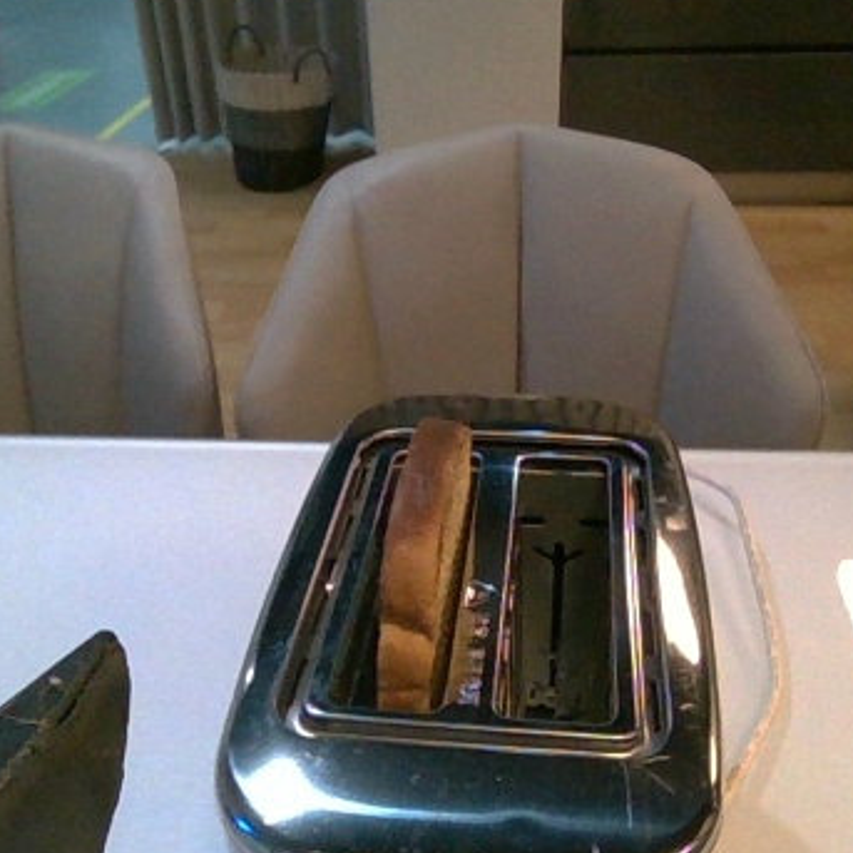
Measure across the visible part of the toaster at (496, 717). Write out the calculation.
Real size ≈ 14.6 cm
Endpoints: (227, 717), (717, 717)
Size in pixels = 717 − 227 = 490 px
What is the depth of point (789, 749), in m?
0.51
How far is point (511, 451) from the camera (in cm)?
41.5
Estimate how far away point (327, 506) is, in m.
0.39
